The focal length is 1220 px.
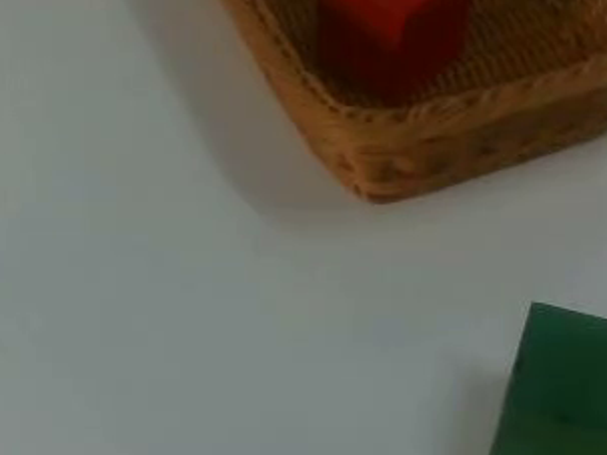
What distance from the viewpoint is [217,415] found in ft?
1.55

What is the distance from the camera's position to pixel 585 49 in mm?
608

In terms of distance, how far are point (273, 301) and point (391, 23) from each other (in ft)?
0.44

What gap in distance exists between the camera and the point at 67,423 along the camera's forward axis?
46.7cm

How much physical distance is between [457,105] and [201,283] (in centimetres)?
12.7

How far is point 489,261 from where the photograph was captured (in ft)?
1.75

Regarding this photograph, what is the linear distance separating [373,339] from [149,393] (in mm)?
94

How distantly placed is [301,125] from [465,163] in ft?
0.24

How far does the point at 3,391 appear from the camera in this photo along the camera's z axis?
0.48 m

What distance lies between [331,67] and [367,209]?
0.269 ft

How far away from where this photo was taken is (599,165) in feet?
1.88

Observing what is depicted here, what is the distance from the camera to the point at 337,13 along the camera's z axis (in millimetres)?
566

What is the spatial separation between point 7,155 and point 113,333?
12.0 centimetres

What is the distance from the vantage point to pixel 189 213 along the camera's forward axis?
546 millimetres

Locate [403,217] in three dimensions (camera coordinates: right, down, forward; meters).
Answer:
(0.044, -0.004, 0.549)

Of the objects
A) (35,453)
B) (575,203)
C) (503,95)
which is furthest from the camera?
(575,203)

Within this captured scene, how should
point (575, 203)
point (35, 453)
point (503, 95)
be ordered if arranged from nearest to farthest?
1. point (35, 453)
2. point (503, 95)
3. point (575, 203)

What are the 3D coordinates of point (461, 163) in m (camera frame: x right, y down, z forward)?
(0.068, -0.028, 0.547)

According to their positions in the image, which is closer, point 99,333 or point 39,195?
point 99,333

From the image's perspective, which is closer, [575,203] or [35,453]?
[35,453]

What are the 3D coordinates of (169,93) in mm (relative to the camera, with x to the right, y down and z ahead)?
(-65, -66, 601)

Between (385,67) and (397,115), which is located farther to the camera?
(385,67)

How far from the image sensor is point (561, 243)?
0.54 m
